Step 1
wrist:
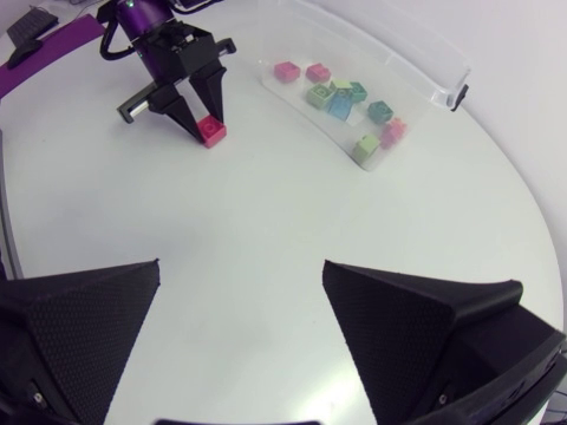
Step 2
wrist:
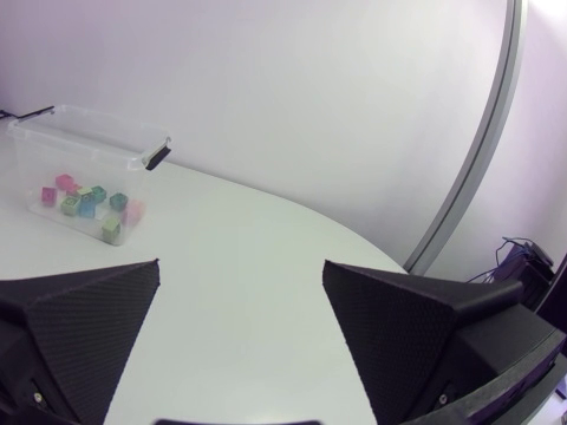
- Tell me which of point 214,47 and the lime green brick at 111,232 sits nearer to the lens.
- The lime green brick at 111,232 is in front.
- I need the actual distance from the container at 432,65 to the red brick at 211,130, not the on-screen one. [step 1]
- 33.9 cm or so.
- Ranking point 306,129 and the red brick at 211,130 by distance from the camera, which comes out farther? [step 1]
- Point 306,129, it's more distant.
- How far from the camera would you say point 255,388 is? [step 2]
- It's roughly 29.1 cm from the lens.
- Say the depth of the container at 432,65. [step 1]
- Its depth is about 31.2 cm.
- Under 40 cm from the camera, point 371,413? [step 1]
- Yes
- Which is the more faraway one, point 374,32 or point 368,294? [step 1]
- Point 374,32 is more distant.
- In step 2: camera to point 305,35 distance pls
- 60.6 cm or so.
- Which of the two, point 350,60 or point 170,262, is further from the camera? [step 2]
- Point 350,60 is further.
